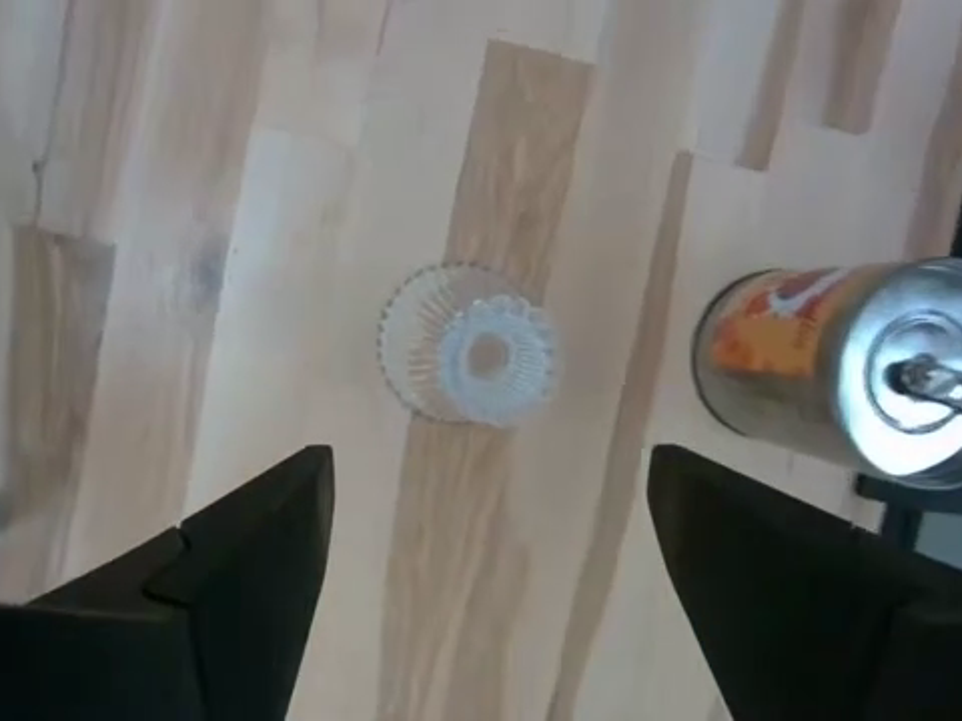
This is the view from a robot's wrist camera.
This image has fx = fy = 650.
Does shifting the gripper rightward move it away from the silvery metal tin at pixel (x=808, y=337)?
[A] No
[B] Yes
Answer: [A] No
In this photo, is the gripper on the left or the right side of the orange label at pixel (x=778, y=311)?
[A] right
[B] left
Answer: [B] left
